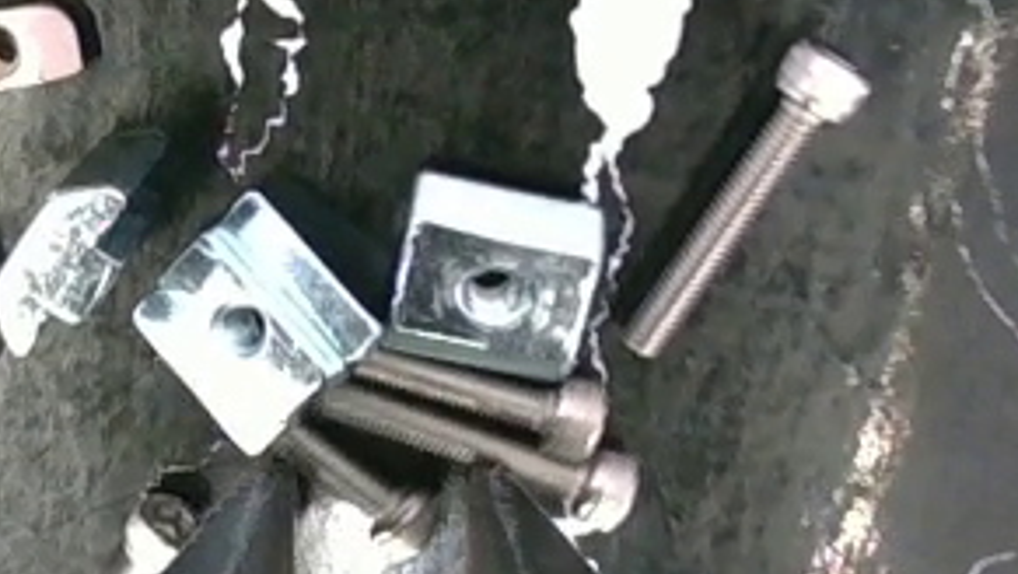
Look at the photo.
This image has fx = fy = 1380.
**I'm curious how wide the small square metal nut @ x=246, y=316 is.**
19 millimetres, roughly.

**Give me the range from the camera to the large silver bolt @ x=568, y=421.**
The depth is 146 millimetres.

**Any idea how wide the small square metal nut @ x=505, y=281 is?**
About 20 millimetres, judging by the image.

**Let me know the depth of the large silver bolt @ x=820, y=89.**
130 millimetres from the camera.

